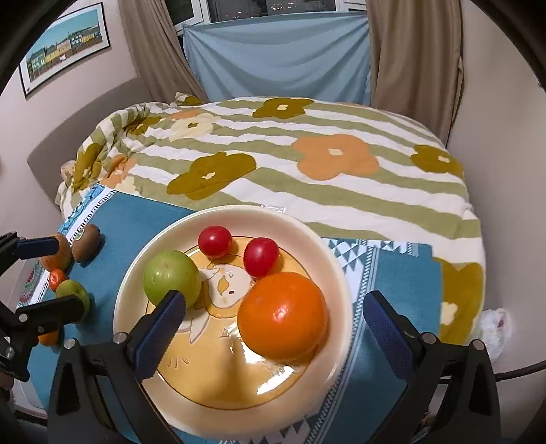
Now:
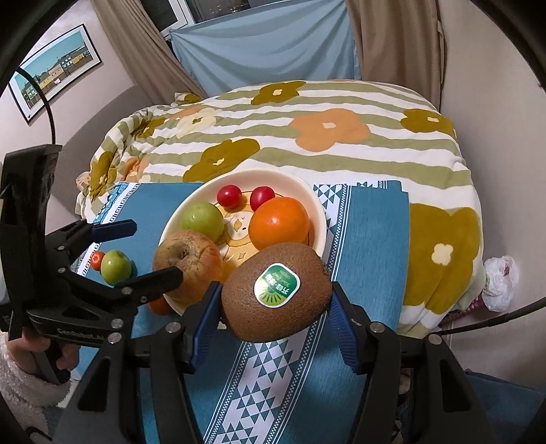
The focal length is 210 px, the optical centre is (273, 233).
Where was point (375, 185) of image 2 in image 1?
[404, 249]
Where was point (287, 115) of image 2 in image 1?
[290, 134]
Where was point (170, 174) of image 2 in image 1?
[155, 180]
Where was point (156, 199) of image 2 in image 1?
[127, 217]
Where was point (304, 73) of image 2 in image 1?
[312, 91]
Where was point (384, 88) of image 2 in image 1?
[394, 119]
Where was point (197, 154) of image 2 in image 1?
[187, 163]
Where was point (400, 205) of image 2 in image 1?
[433, 281]
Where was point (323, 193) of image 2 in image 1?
[342, 254]
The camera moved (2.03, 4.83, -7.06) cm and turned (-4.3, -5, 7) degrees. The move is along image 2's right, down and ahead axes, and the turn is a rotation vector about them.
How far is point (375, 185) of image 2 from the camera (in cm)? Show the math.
Match in image 1: (404, 249)
Lens distortion: too large to triangulate
Depth ~ 25.1 cm
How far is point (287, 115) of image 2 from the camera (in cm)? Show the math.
Match in image 1: (290, 134)
Lens distortion: too large to triangulate
Depth ~ 75.0 cm
